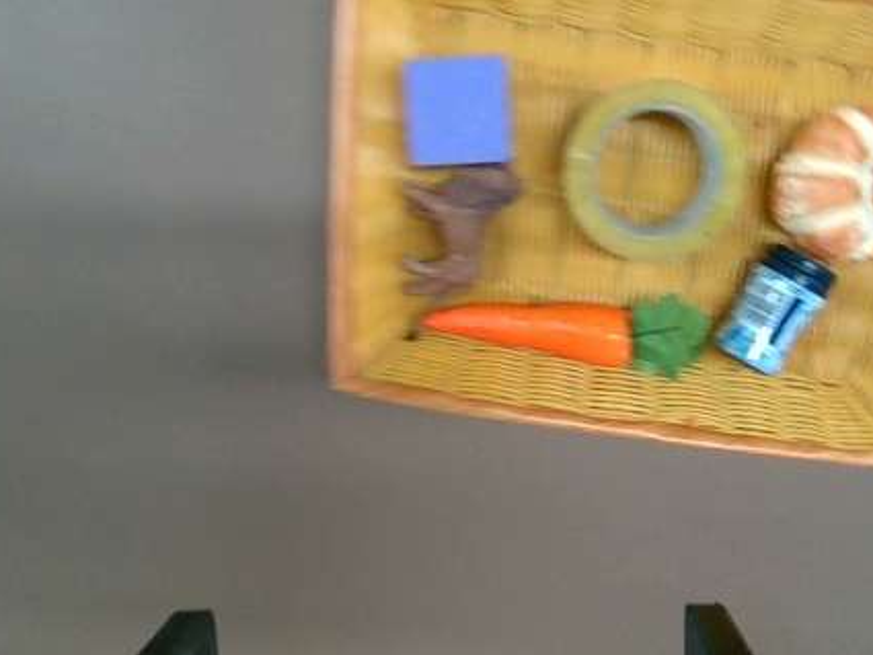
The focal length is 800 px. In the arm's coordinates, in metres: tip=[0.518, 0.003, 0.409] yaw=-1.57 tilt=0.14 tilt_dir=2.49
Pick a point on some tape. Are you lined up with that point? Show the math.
Tape: pixel (672, 239)
Spot straight below the gripper: (534, 282)
Gap right in the picture: about 0.088 m
Gap up in the picture: about 0.035 m
Picture right, in the arm's axes = (cos(yaw), sin(yaw)) = (cos(-1.57), sin(-1.57)) = (0.001, -1.000)
Picture up, in the arm's axes = (-sin(yaw), cos(yaw)) = (1.000, 0.001)
Move = gap right * picture right + gap up * picture up = 0.088 * (0.001, -1.000) + 0.035 * (1.000, 0.001) = (0.035, -0.088) m
Target = tip + move = (0.518, 0.003) + (0.035, -0.088) = (0.553, -0.085) m
Length of the move = sqrt(0.035^2 + (-0.088)^2) = 0.095 m
Lined up (within 0.02 m)? 0.095 >= 0.02, so no
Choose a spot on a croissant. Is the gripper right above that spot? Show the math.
Croissant: pixel (822, 187)
Spot straight below the gripper: (534, 282)
Gap right in the picture: about 0.179 m
Gap up in the picture: about 0.066 m
Picture right, in the arm's axes = (cos(yaw), sin(yaw)) = (cos(-1.57), sin(-1.57)) = (0.001, -1.000)
Picture up, in the arm's axes = (-sin(yaw), cos(yaw)) = (1.000, 0.001)
Move = gap right * picture right + gap up * picture up = 0.179 * (0.001, -1.000) + 0.066 * (1.000, 0.001) = (0.066, -0.179) m
Target = tip + move = (0.518, 0.003) + (0.066, -0.179) = (0.584, -0.176) m
Length of the move = sqrt(0.066^2 + (-0.179)^2) = 0.191 m
Lined up (within 0.02 m)? 0.191 >= 0.02, so no
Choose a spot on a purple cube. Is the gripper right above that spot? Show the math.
Purple cube: pixel (457, 95)
Spot straight below the gripper: (534, 282)
Gap right in the picture: about -0.043 m
Gap up in the picture: about 0.123 m
Picture right, in the arm's axes = (cos(yaw), sin(yaw)) = (cos(-1.57), sin(-1.57)) = (0.001, -1.000)
Picture up, in the arm's axes = (-sin(yaw), cos(yaw)) = (1.000, 0.001)
Move = gap right * picture right + gap up * picture up = -0.043 * (0.001, -1.000) + 0.123 * (1.000, 0.001) = (0.123, 0.043) m
Target = tip + move = (0.518, 0.003) + (0.123, 0.043) = (0.641, 0.046) m
Length of the move = sqrt(0.123^2 + 0.043^2) = 0.130 m
Lined up (within 0.02 m)? 0.130 >= 0.02, so no
